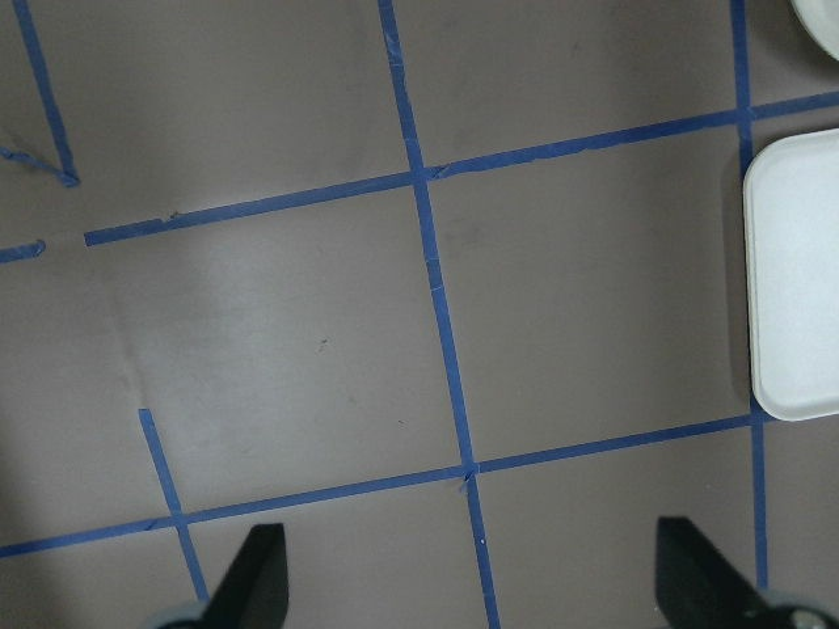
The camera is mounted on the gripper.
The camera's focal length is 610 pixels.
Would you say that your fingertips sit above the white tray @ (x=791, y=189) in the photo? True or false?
False.
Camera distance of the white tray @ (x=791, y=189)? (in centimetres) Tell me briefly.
45.2 centimeters or so.
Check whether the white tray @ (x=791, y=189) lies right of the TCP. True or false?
True
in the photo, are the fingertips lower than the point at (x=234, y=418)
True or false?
True.
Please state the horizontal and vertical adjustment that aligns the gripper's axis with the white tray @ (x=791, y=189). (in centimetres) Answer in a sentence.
Go 26.1 centimeters to the right and 11.8 centimeters up.
